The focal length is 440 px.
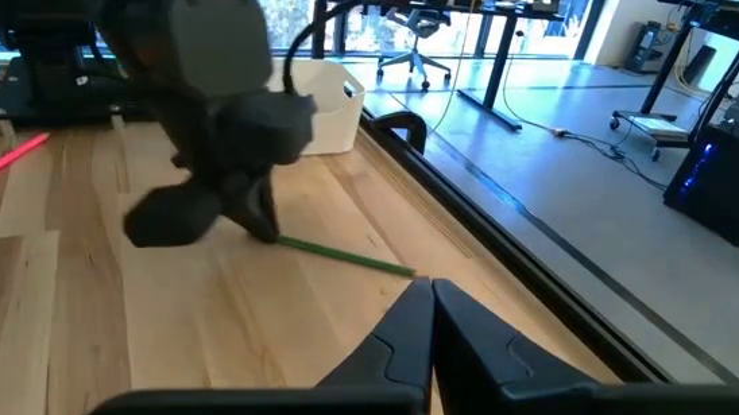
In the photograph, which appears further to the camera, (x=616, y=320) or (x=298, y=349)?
(x=616, y=320)

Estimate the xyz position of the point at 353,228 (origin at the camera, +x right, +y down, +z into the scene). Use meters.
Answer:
(-0.015, 0.021, 0.440)

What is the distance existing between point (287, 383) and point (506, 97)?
3.75 meters

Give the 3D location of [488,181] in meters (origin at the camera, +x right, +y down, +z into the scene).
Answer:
(0.670, -0.146, 2.416)

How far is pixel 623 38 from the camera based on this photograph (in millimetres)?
4787

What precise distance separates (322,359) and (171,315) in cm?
11.6

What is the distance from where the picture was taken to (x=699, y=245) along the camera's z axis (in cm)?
213.9

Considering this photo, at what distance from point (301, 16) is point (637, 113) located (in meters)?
2.65

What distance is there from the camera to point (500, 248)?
42.4cm

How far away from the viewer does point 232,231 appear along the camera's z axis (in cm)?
41.3

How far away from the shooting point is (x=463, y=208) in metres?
0.47

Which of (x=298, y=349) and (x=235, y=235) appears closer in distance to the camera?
(x=298, y=349)

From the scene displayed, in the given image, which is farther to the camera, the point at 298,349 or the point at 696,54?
the point at 696,54

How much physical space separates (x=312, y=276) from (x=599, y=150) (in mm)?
3175

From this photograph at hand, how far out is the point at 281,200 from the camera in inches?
18.33

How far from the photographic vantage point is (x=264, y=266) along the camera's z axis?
37.9 cm

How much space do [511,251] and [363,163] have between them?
22.7 centimetres

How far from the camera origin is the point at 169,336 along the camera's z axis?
0.31 meters

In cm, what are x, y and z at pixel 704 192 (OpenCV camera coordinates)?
(186.1, -8.7, 230.1)

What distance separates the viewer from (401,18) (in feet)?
11.51

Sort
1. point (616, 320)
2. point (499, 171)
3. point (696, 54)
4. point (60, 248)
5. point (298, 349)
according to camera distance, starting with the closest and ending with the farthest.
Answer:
point (298, 349)
point (60, 248)
point (616, 320)
point (499, 171)
point (696, 54)

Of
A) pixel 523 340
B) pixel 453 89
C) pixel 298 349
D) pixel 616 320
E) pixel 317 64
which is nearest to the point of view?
pixel 523 340

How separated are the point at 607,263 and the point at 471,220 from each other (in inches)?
69.60
